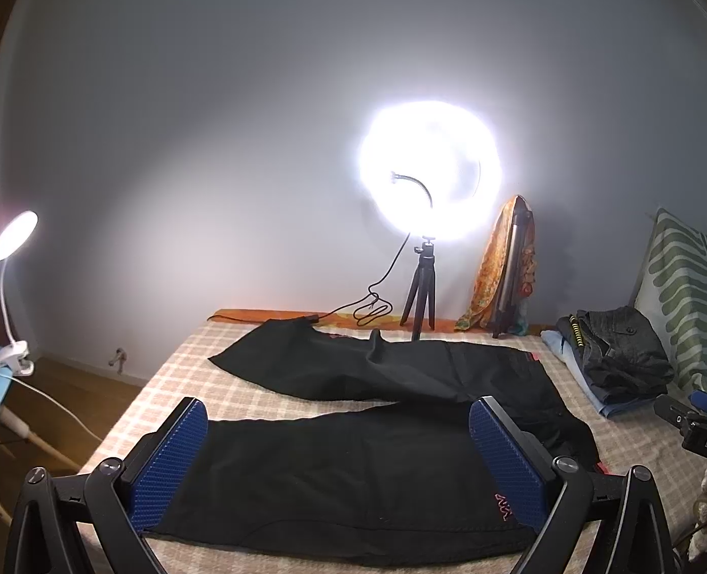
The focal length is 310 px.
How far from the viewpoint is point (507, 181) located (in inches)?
24.61

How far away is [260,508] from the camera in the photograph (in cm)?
28.1

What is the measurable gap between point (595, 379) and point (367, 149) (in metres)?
0.65

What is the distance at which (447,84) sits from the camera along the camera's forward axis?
554 mm

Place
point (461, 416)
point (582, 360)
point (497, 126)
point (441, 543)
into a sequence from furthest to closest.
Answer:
point (497, 126) > point (582, 360) > point (461, 416) > point (441, 543)

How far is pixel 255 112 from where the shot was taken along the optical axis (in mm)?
595

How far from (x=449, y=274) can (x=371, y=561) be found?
2.015ft

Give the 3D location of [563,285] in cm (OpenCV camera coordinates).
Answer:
(56.6, -1.5, 70.9)

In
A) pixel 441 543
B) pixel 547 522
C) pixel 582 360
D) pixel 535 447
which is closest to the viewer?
pixel 547 522

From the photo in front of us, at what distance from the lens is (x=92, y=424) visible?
67.3 centimetres

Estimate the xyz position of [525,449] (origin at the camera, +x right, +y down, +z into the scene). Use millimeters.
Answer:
(50, 45, 70)

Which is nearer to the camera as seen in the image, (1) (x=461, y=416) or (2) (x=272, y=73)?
(1) (x=461, y=416)

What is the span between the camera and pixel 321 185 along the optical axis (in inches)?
25.78

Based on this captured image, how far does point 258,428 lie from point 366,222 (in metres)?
0.47

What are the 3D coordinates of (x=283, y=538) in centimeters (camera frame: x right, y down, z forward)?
(-7.1, 26.5, 24.7)

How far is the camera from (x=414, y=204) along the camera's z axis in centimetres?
59.8

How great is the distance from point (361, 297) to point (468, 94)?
1.767 feet

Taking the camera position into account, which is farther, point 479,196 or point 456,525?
point 479,196

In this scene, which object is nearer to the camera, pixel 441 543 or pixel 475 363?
pixel 441 543

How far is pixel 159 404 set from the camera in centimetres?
42.2

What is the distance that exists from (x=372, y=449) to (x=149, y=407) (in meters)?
0.37

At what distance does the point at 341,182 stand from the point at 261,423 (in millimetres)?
497

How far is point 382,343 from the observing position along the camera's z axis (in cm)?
60.6
